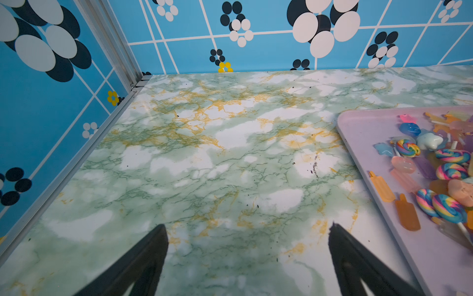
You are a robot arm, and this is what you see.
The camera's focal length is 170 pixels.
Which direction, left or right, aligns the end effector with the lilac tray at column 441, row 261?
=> Going by the photo, right.
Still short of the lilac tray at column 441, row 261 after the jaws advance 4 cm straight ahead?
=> no
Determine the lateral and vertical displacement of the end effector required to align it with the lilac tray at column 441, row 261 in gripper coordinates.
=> Go 17.4 cm right and 7.0 cm down.
